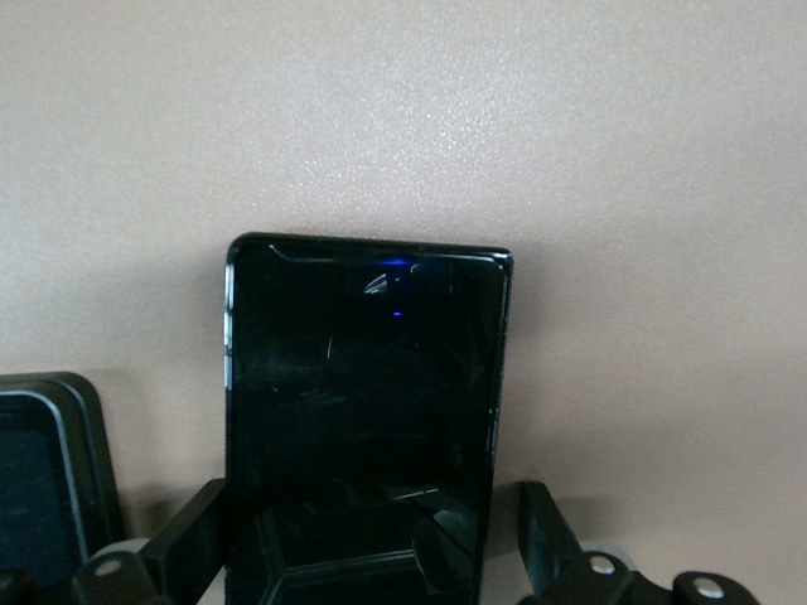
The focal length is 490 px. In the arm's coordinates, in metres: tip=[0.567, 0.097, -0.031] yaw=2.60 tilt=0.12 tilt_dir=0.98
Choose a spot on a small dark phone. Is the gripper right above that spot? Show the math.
Small dark phone: at (366, 345)
Going straight down, the gripper lands at: (376, 492)
Error right in the picture ≈ 0.001 m
Error up in the picture ≈ 0.062 m
Picture right, in the arm's axes = (cos(yaw), sin(yaw)) = (cos(2.60), sin(2.60)) = (-0.857, 0.516)
Picture up, in the arm's axes = (-sin(yaw), cos(yaw)) = (-0.516, -0.857)
Move = error right × picture right + error up × picture up = 0.001 × (-0.857, 0.516) + 0.062 × (-0.516, -0.857) = (-0.033, -0.053) m
Goal = tip + move = (0.567, 0.097) + (-0.033, -0.053) = (0.534, 0.044) m
Length of the move = √((-0.033)² + (-0.053)²) = 0.062 m
Lined up (within 0.02 m)? 0.062 ≥ 0.02, so no
